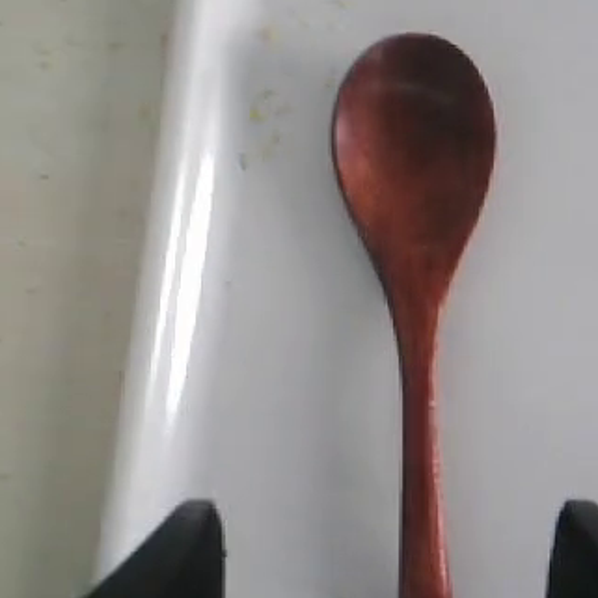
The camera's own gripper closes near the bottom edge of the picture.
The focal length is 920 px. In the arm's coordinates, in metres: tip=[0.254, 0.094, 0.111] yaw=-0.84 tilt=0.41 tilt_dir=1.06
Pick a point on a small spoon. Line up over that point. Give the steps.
Small spoon: at (421, 390)
Where the gripper would land: (448, 466)
Error right in the image ≈ -0.007 m
Error up in the image ≈ 0.020 m
Image right, in the arm's axes = (cos(yaw), sin(yaw)) = (cos(-0.84), sin(-0.84)) = (0.667, -0.745)
Image up, in the arm's axes = (-sin(yaw), cos(yaw)) = (0.745, 0.667)
Move = error right × image right + error up × image up = -0.007 × (0.667, -0.745) + 0.020 × (0.745, 0.667) = (0.010, 0.019) m
Target = tip + move = (0.254, 0.094) + (0.010, 0.019) = (0.264, 0.113) m
Length of the move = √(0.010² + 0.019²) = 0.021 m
Lined up to begin with (within 0.02 m)? 0.021 ≥ 0.02, so no
